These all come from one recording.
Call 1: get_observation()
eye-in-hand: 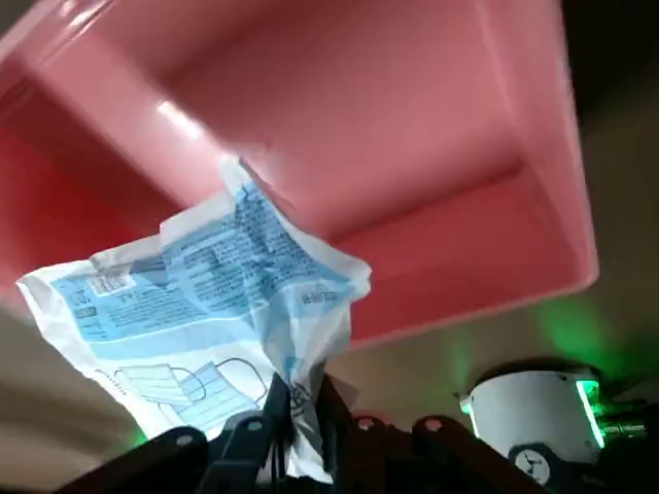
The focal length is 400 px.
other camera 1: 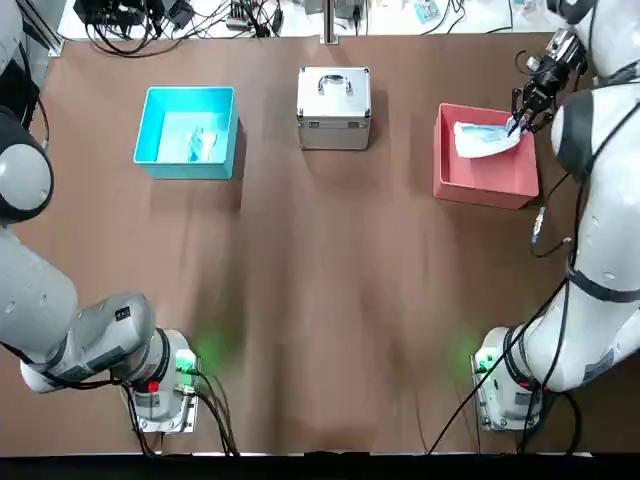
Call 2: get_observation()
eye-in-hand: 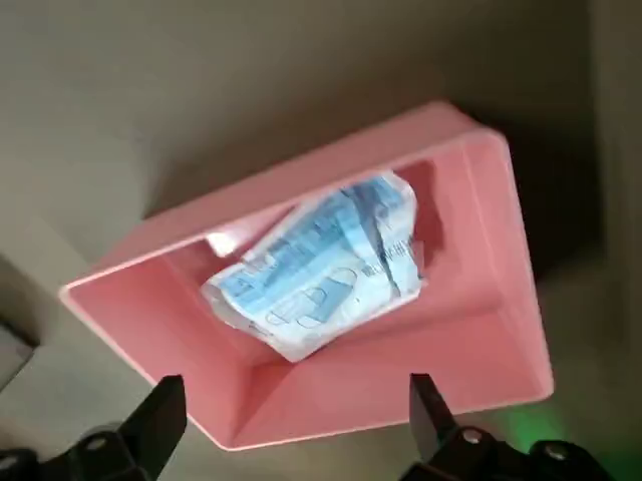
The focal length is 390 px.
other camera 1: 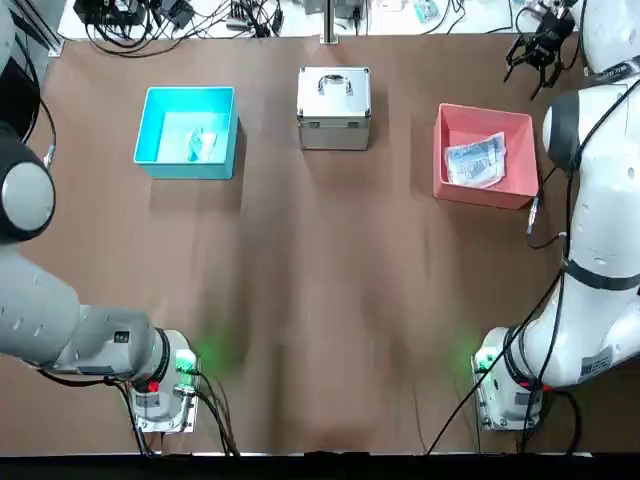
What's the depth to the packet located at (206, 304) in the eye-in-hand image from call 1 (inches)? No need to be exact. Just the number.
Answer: 5
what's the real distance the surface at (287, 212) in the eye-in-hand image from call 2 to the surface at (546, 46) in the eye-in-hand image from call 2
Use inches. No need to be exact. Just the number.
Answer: 9
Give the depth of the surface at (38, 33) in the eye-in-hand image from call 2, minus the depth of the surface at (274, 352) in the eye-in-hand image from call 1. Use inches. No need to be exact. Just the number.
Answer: 6
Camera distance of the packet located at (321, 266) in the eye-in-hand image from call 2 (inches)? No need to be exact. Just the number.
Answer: 14
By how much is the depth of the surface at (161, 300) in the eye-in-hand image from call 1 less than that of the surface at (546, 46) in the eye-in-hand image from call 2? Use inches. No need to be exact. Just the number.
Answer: 4
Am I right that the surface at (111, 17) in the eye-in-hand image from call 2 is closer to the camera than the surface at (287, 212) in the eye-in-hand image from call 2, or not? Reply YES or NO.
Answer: YES
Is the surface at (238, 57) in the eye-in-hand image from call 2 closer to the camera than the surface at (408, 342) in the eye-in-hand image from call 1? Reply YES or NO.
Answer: YES
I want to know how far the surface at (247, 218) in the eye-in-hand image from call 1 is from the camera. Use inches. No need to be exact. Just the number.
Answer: 5
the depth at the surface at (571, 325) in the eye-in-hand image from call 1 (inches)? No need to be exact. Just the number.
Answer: 17
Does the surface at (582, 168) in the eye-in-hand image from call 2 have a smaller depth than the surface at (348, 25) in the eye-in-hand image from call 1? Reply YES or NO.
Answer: NO
